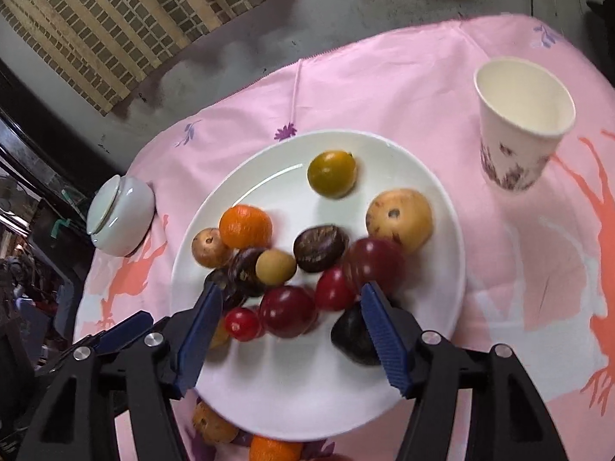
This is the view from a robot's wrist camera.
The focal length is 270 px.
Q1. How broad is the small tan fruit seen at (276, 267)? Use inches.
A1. about 1.1in

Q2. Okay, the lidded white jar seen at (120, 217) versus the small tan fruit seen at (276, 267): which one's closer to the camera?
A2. the small tan fruit

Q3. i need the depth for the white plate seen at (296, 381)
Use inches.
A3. about 6.7in

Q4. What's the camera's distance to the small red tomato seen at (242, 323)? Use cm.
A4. about 18.5cm

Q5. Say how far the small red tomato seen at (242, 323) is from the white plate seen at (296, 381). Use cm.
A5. about 6.0cm

